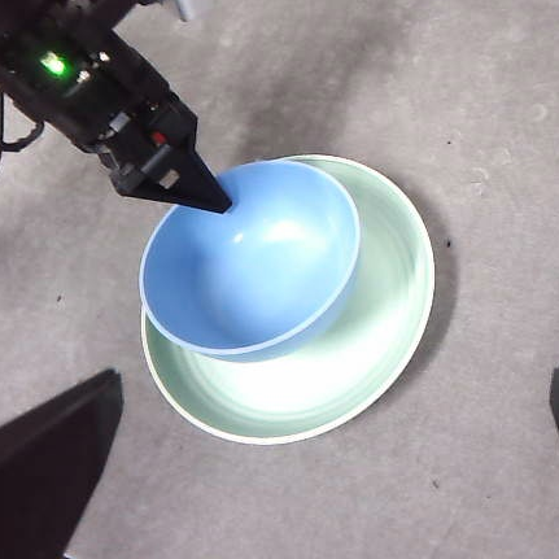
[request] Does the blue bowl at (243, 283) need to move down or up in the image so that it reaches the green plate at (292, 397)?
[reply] Down
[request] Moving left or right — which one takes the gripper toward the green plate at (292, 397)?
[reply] Left
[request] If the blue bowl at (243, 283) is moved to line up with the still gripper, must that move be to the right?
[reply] Yes
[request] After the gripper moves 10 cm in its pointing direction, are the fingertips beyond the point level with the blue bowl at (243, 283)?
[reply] No
